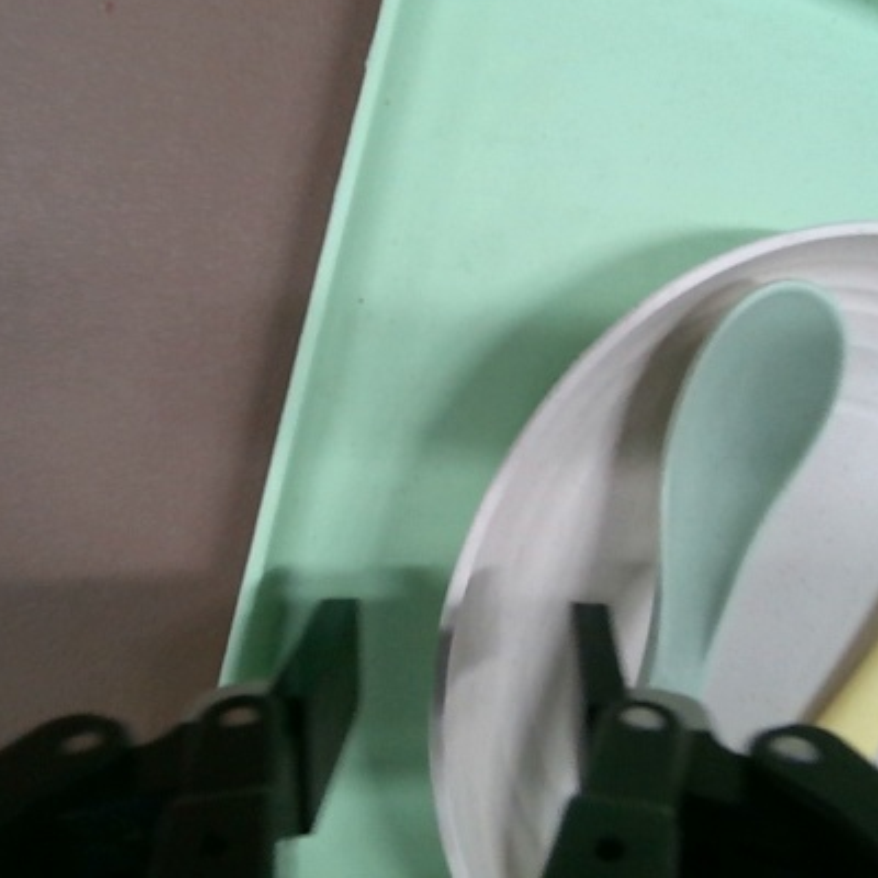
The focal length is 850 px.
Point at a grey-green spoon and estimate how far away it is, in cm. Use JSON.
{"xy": [760, 385], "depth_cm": 18.4}
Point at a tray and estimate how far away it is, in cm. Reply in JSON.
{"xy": [633, 75], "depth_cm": 19.0}
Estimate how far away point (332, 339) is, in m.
0.172
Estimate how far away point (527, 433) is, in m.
0.163
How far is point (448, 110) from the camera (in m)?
0.178
